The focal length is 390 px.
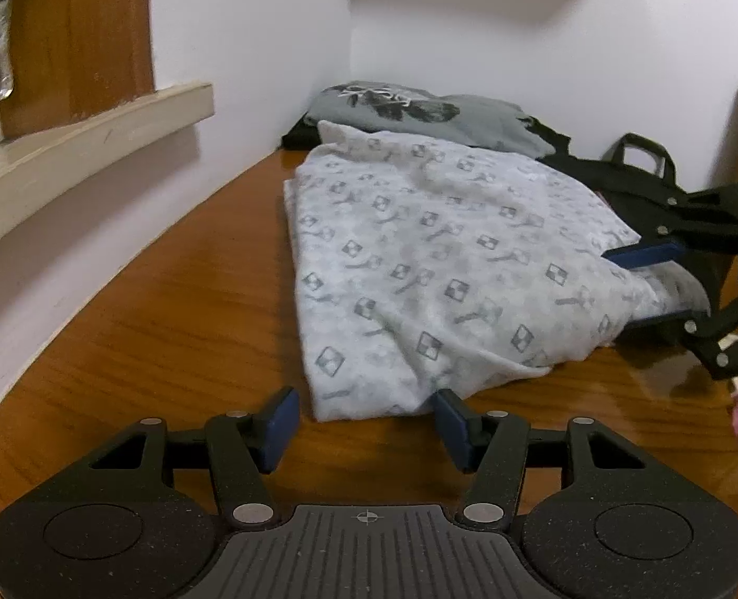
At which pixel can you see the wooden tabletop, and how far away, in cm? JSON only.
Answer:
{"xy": [160, 312], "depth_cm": 21.4}

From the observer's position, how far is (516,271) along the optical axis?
0.586ft

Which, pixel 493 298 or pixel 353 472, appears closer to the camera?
pixel 353 472

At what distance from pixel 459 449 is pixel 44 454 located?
0.182m

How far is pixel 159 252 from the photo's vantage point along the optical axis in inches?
10.45

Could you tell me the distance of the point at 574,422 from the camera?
91mm

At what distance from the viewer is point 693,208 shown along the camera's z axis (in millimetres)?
190

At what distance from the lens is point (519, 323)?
164mm

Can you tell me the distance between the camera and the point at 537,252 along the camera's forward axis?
18.9 centimetres

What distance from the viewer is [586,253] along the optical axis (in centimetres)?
19.4

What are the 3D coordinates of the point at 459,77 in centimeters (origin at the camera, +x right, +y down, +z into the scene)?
(17.8, -43.6, 67.7)

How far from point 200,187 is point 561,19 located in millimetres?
713

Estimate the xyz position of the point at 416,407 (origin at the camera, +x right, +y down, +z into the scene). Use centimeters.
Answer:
(2.0, 4.4, 15.8)

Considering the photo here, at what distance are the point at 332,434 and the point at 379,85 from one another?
0.603 metres

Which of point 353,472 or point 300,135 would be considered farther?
point 300,135

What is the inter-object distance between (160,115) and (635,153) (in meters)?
0.841

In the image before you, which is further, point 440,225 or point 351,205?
point 351,205

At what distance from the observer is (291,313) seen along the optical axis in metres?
0.220
